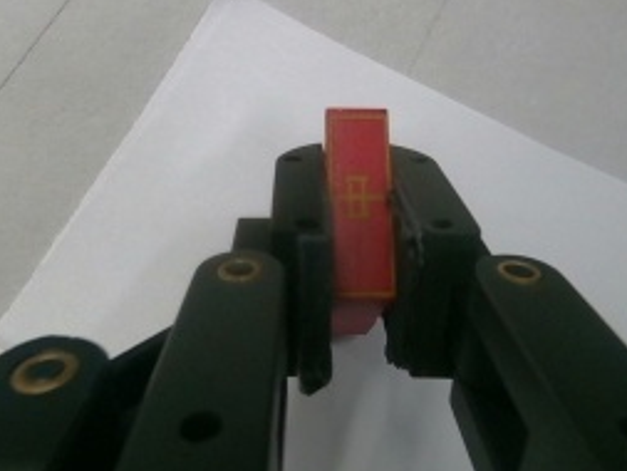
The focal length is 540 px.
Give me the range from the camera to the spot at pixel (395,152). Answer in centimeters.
11.2
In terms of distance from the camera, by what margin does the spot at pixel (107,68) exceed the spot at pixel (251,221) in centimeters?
4.3
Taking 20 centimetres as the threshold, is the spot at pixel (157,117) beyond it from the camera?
No
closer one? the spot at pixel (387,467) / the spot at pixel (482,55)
spot at pixel (387,467)
